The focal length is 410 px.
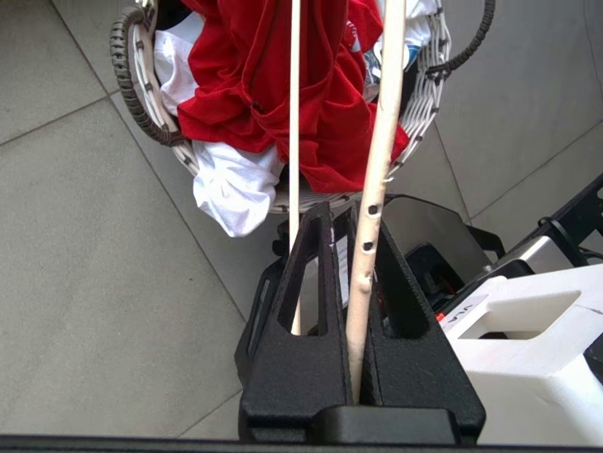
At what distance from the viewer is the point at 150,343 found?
0.760 meters

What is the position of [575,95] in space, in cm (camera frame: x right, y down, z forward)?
(78.6, -37.6, 116.4)

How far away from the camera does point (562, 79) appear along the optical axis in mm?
1133

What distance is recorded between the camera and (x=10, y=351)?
2.195 ft

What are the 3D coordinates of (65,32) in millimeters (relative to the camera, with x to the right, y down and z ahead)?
(-373, -306, 646)

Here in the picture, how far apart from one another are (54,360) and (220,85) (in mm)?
591

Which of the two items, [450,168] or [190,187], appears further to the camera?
[450,168]

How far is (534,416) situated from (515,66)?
1.029 meters

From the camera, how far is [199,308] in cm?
79.0

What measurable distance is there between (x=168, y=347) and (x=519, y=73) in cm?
107.3

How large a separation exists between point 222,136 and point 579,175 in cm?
122.5

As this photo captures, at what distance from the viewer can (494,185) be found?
107.8 centimetres

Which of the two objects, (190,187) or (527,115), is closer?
(190,187)

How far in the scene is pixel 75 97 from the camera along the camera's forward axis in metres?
0.662

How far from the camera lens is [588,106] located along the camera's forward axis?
119.5 centimetres

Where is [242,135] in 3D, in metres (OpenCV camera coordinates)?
(-0.061, -0.092, 0.417)

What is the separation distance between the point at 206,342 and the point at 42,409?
29.6 centimetres

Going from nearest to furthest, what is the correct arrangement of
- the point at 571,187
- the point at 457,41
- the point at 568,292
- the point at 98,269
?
the point at 568,292 → the point at 98,269 → the point at 457,41 → the point at 571,187

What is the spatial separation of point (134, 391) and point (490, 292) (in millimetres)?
650

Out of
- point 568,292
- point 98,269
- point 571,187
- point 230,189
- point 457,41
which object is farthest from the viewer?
point 571,187

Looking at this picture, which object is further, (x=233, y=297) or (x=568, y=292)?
(x=233, y=297)

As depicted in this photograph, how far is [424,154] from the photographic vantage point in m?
0.968

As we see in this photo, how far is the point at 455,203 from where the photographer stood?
1027 millimetres
